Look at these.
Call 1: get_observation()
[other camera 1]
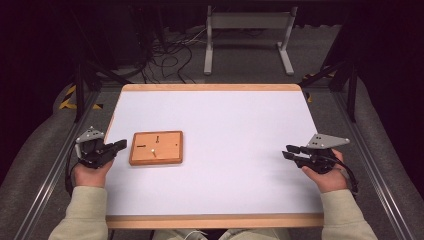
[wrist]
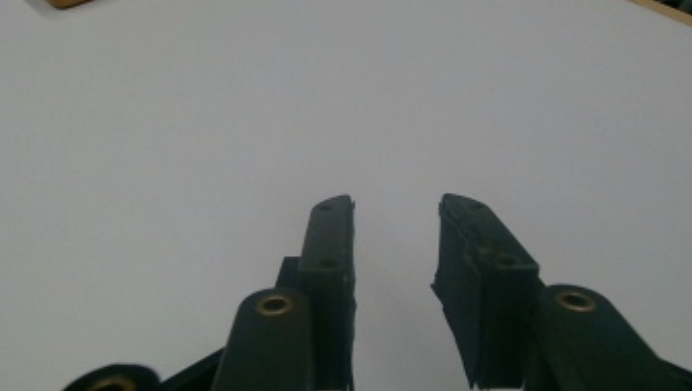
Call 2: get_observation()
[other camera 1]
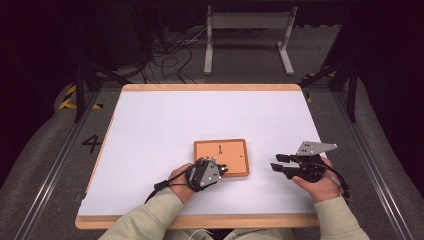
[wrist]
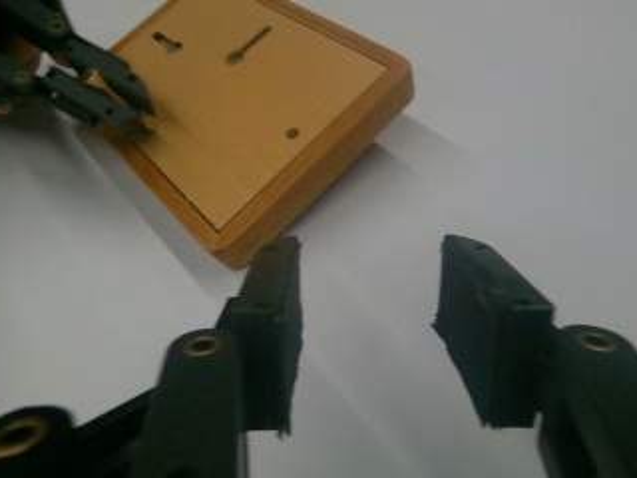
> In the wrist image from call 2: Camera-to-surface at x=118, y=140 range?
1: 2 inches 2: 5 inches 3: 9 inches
3
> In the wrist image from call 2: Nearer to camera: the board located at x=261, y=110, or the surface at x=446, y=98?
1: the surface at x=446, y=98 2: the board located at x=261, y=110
2
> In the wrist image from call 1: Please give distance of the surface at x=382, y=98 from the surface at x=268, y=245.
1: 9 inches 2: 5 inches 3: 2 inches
2
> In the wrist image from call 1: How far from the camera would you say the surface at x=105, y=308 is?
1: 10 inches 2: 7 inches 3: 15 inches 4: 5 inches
2
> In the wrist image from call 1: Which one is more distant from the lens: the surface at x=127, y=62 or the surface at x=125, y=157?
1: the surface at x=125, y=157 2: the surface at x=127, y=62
2
